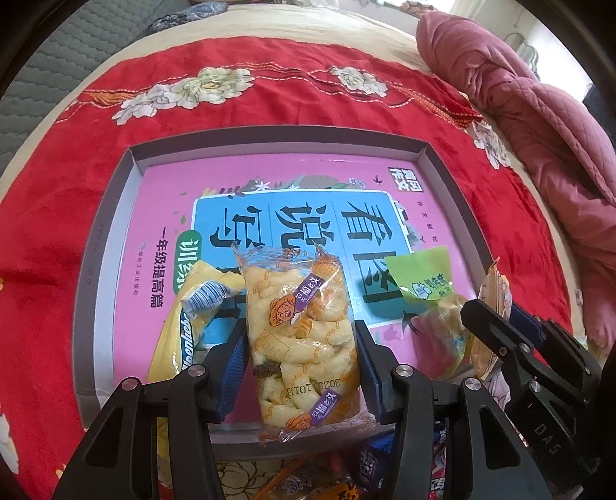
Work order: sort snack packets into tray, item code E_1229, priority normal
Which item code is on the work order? E_1229
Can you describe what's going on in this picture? A black gripper is holding or hovering close to a clear bag of puffed snacks over a shallow grey box with a pink and blue Chinese book cover in it. Other snack packets are around it, and the box rests on a red cloth with pale flowers. A pink quilted item is bunched up at the upper right.
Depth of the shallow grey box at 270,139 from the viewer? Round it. 19 cm
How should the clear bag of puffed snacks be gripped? Hold it gently by its sides so the snacks inside aren't crushed.
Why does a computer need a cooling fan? It moves hot air away from parts such as the processor so they don't overheat.
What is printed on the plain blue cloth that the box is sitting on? The cloth is red with pale flowers.
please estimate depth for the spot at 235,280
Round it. 14 cm
